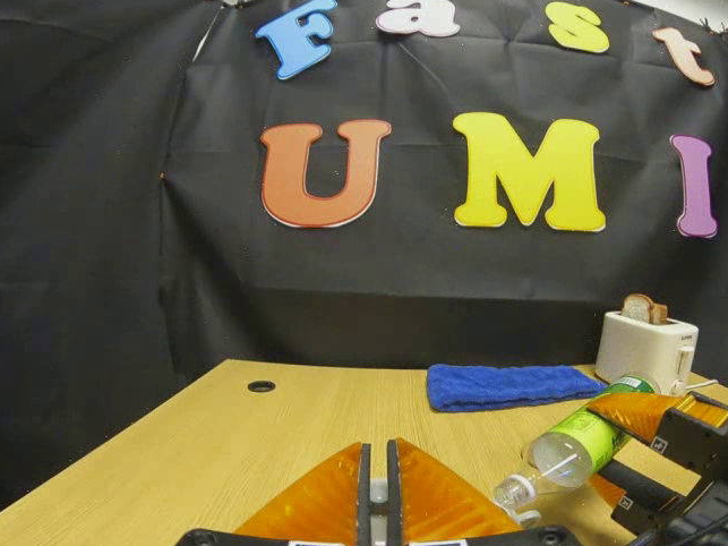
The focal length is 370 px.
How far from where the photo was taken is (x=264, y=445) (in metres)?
0.42

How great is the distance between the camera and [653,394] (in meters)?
0.19

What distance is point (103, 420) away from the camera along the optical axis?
64.3cm

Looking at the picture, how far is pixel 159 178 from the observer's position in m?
0.85

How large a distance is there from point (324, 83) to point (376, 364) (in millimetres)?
825

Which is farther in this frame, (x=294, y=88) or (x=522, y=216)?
(x=294, y=88)

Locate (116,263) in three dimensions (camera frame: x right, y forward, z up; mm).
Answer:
(-607, 736, 37)

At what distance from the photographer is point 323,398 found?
59.8 centimetres

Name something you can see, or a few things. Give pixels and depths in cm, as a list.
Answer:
- toaster [648,349]: 50.3 cm
- blue towel [512,385]: 58.4 cm
- wooden table [217,448]: 39.6 cm

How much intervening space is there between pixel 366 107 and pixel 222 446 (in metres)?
0.86

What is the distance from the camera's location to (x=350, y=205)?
0.80 meters

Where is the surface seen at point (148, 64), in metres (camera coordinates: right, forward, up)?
(-0.650, 0.770, 0.726)

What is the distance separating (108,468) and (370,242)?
0.68 meters

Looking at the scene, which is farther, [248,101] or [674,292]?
[248,101]

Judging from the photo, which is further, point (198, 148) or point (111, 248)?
point (198, 148)

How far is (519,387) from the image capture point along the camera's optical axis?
22.51 inches

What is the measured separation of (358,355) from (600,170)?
757mm

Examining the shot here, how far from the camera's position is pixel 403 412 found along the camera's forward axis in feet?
1.79
